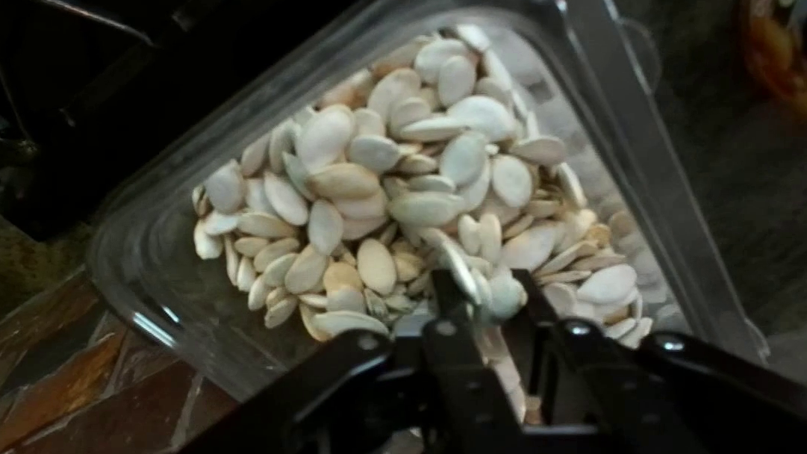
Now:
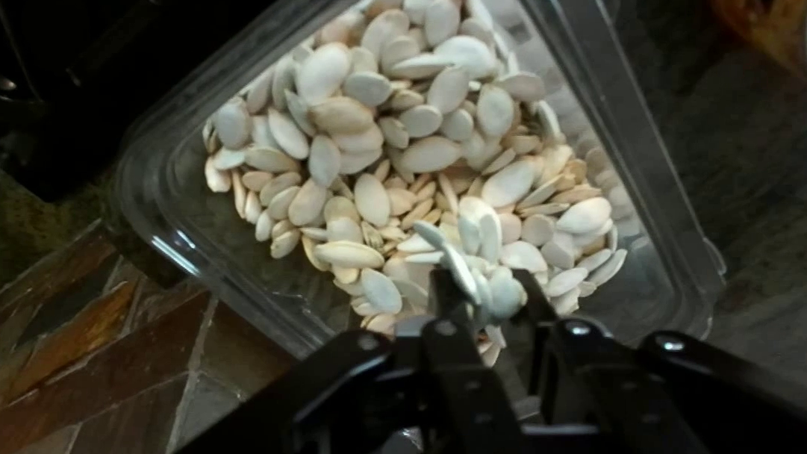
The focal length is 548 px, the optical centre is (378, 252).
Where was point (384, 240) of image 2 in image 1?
[389, 309]
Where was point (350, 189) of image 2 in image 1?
[353, 255]
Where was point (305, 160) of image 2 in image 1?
[304, 227]
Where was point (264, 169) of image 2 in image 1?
[259, 235]
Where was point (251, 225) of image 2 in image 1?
[244, 293]
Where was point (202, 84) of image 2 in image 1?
[189, 153]
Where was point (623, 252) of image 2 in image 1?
[649, 320]
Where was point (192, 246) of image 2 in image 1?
[172, 315]
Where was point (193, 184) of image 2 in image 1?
[180, 250]
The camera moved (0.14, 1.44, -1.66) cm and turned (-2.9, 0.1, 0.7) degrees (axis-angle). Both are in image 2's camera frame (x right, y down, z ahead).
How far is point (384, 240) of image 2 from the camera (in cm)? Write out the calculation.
Same point in image 1: (389, 309)
Lens distortion: small
Corrected for the turn = (389, 309) rotated by (2.9, -0.1, -0.7) degrees = (389, 281)
Parallax in y = 281 − 240 = 41 px
Pixels from centre = 281 − 252 = 29 px
Depth = (focal length × move down − pixels from centre × move ahead) / parallax = (548 × 1.44 − 29 × (-1.66)) / 41 = (789.12 − (-48.14)) / 41 = 837.26 / 41 = 20.4 cm
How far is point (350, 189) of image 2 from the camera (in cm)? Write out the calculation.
Same point in image 1: (353, 255)
Lens distortion: small
Corrected for the turn = (353, 255) rotated by (2.9, -0.1, -0.7) degrees = (352, 228)
Parallax in y = 228 − 189 = 39 px
Pixels from centre = 228 − 252 = -24 px
Depth = (focal length × move down − pixels from centre × move ahead) / parallax = (548 × 1.44 − (-24) × (-1.66)) / 39 = (789.12 − 39.84) / 39 = 749.28 / 39 = 19.2 cm
